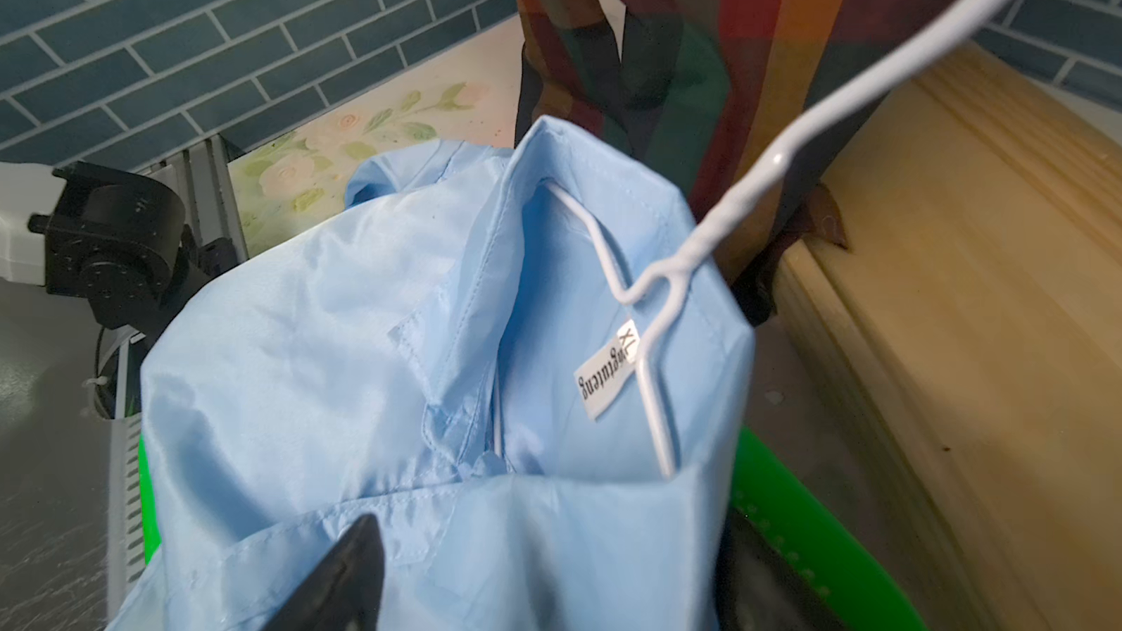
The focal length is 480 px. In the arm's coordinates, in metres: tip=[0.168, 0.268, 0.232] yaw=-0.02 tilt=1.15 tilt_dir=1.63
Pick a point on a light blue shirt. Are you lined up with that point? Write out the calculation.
Light blue shirt: pixel (333, 373)
Spot straight below the gripper: (602, 621)
Offset right in the picture ≈ -0.108 m
Offset up in the picture ≈ 0.077 m
Picture right, in the arm's axes = (cos(yaw), sin(yaw)) = (cos(-0.02), sin(-0.02)) = (1.000, -0.020)
Picture up, in the arm's axes = (-sin(yaw), cos(yaw)) = (0.020, 1.000)
Move = offset right × picture right + offset up × picture up = -0.108 × (1.000, -0.020) + 0.077 × (0.020, 1.000) = (-0.106, 0.079) m
Target = tip + move = (0.168, 0.268) + (-0.106, 0.079) = (0.062, 0.347) m
Length of the move = √((-0.106)² + 0.079²) = 0.132 m
Lined up (within 0.02 m)? 0.132 ≥ 0.02, so no
